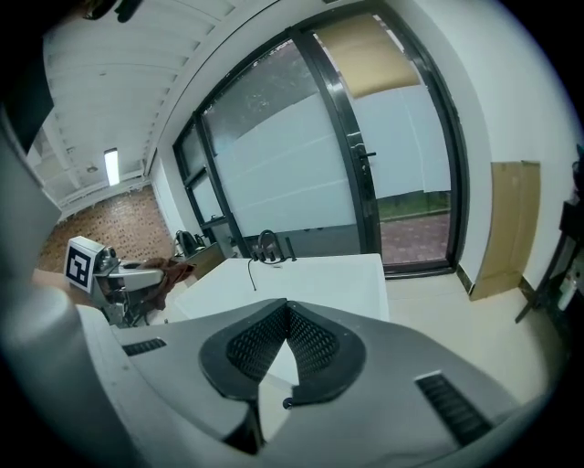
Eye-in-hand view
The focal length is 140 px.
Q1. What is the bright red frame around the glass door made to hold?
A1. The frame is black, not red; it holds glass.

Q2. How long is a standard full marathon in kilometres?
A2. About 42.2 kilometres.

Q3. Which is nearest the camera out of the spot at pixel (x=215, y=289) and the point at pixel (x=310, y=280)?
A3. The point at pixel (x=310, y=280)

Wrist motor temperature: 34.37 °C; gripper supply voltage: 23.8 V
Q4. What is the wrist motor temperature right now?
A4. The wrist motor temperature is 34.37 °C.

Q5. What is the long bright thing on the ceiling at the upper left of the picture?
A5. A ceiling light.

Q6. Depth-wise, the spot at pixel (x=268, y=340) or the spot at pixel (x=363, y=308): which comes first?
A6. The spot at pixel (x=268, y=340)

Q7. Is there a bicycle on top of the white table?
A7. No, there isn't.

